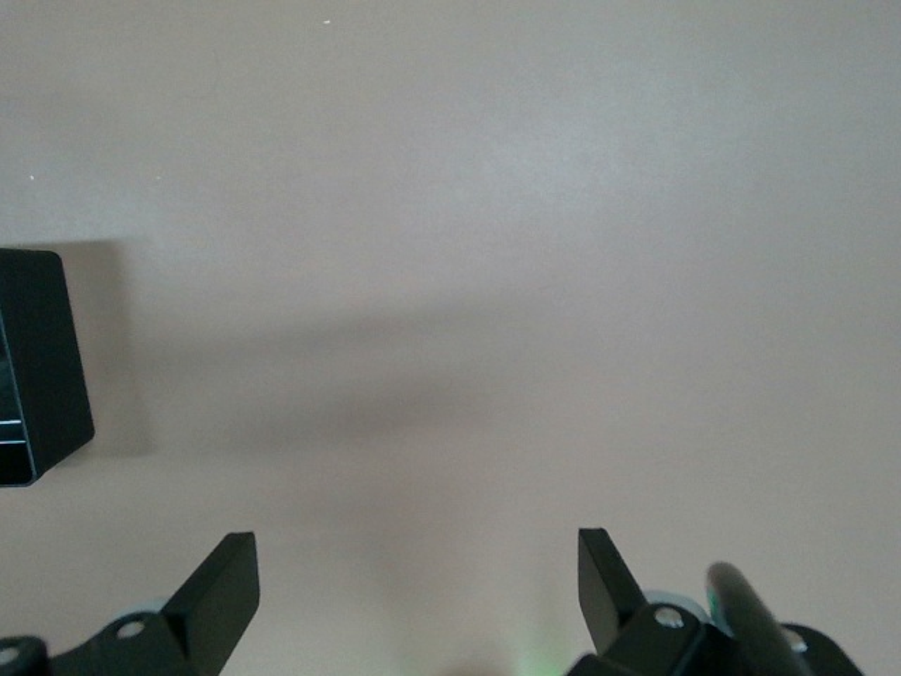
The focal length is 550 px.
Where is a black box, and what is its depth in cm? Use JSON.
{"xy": [45, 407], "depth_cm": 55.5}
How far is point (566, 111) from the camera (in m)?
0.545
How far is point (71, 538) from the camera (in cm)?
66.8
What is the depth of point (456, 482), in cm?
62.8
